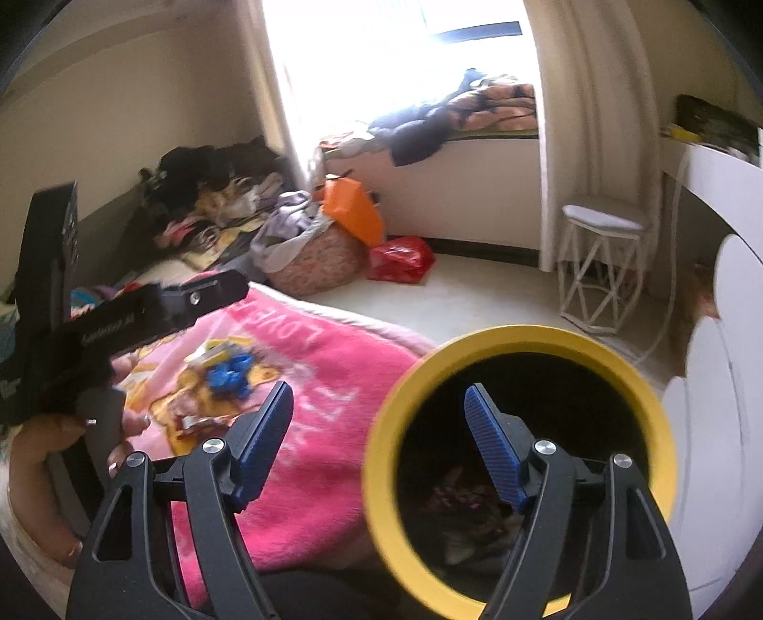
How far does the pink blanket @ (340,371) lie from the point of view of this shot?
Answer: About 0.347 m.
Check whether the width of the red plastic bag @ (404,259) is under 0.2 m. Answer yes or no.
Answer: No.
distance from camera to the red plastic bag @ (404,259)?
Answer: About 1.492 m.
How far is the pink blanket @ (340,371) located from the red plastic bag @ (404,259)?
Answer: About 1.210 m.
